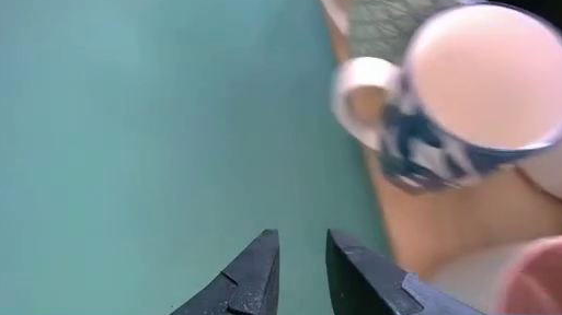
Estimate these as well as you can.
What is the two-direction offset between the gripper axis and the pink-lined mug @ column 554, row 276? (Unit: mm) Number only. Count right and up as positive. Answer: [+150, -63]
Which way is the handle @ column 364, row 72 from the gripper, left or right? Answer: right
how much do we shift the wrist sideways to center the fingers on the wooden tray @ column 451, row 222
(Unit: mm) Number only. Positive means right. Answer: +122
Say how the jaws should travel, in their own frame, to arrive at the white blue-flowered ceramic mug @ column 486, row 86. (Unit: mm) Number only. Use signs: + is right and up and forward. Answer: [+99, +41, +96]
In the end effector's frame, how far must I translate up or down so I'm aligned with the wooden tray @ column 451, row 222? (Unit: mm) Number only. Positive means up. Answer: -63
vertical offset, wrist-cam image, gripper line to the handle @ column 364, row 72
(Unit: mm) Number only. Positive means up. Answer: +47
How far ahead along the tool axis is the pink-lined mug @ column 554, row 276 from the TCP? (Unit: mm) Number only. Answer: 77
